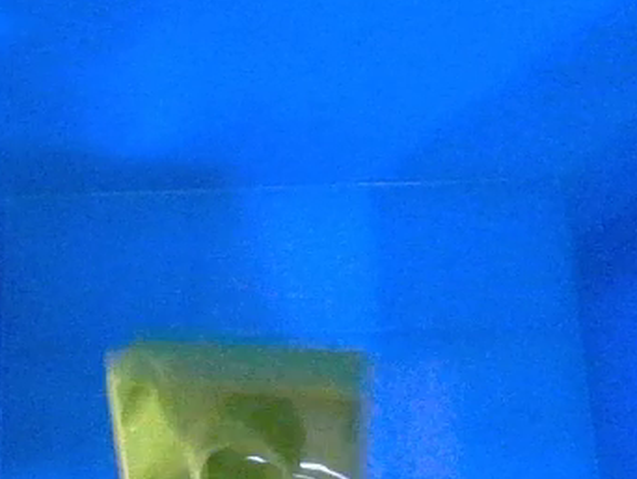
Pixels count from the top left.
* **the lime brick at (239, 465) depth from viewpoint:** 3.5 in
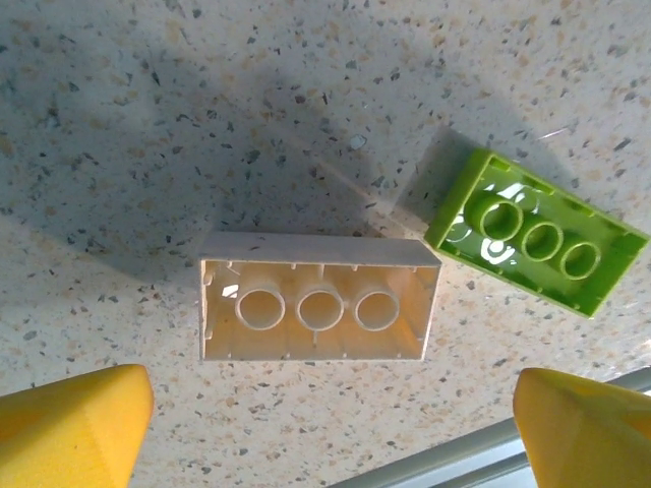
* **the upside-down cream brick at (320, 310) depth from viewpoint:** 4.4 in
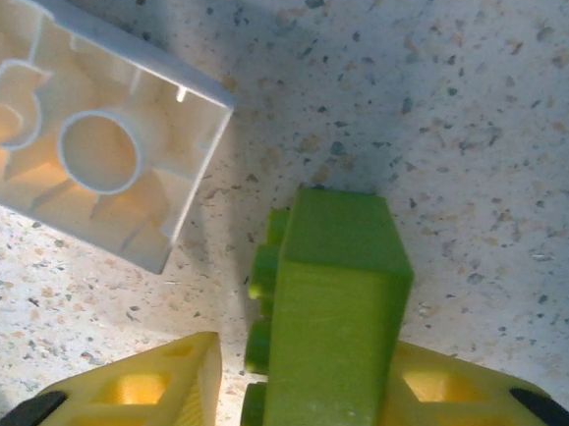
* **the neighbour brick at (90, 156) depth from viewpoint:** 2.3 in
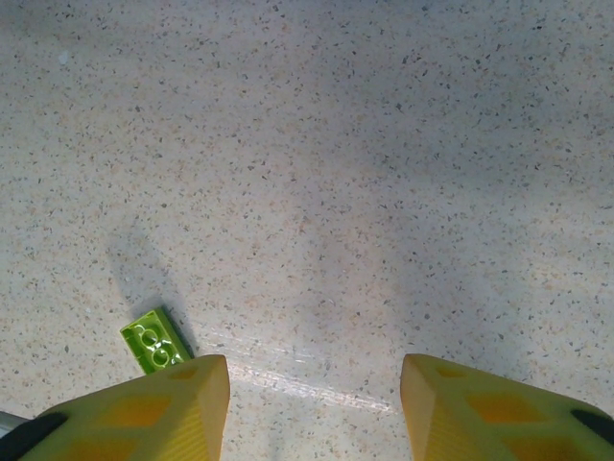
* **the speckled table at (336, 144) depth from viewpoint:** 10.3 in
